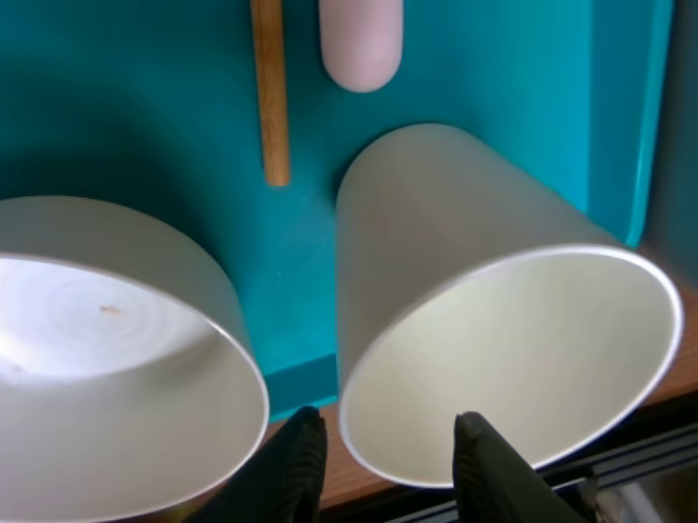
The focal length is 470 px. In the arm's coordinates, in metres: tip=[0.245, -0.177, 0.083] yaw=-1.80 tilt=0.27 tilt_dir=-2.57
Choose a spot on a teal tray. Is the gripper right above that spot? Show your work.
Teal tray: pixel (90, 93)
Spot straight below the gripper: (378, 393)
Gap right in the picture: about -0.065 m
Gap up in the picture: about 0.045 m
Picture right, in the arm's axes = (cos(yaw), sin(yaw)) = (cos(-1.80), sin(-1.80)) = (-0.227, -0.974)
Picture up, in the arm's axes = (-sin(yaw), cos(yaw)) = (0.974, -0.227)
Move = gap right * picture right + gap up * picture up = -0.065 * (-0.227, -0.974) + 0.045 * (0.974, -0.227) = (0.059, 0.053) m
Goal = tip + move = (0.245, -0.177) + (0.059, 0.053) = (0.304, -0.124) m
Length of the move = sqrt(0.059^2 + 0.053^2) = 0.079 m
Lined up (within 0.02 m)? 0.079 >= 0.02, so no
